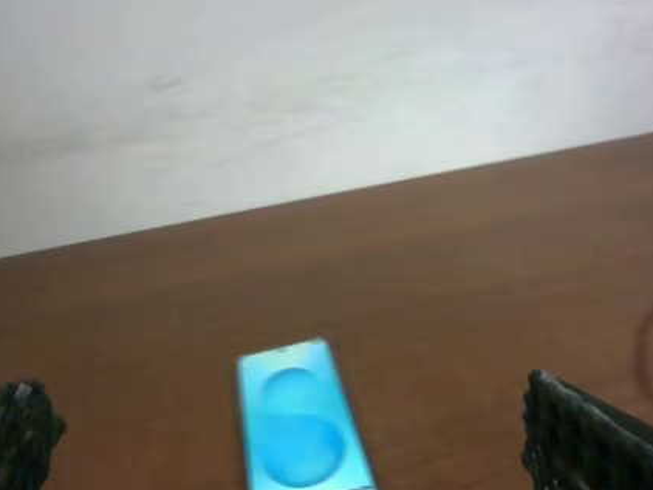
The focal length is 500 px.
Input: After a 20 centimetres push forward along its pointing axis, is the end effector still shy of the phone?
a. Yes
b. No
Output: b. No
Input: Before grasping the phone, what lateral and vertical alignment move is needed?
a. 0.7 centimetres right and 18.1 centimetres up
b. 0.7 centimetres right and 18.1 centimetres down
Output: b. 0.7 centimetres right and 18.1 centimetres down
